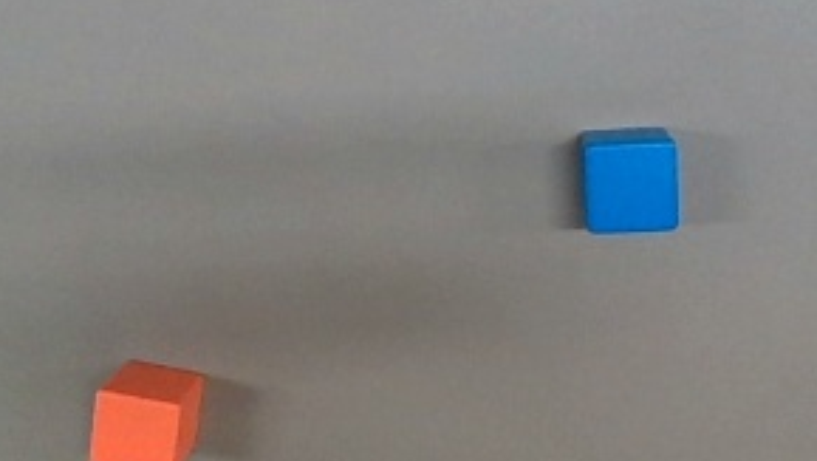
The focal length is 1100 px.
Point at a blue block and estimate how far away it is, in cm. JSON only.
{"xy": [631, 165], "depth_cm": 58.6}
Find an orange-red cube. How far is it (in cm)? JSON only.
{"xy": [148, 411], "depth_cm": 62.6}
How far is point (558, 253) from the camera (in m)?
0.648
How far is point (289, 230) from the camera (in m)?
0.653
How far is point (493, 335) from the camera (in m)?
0.659
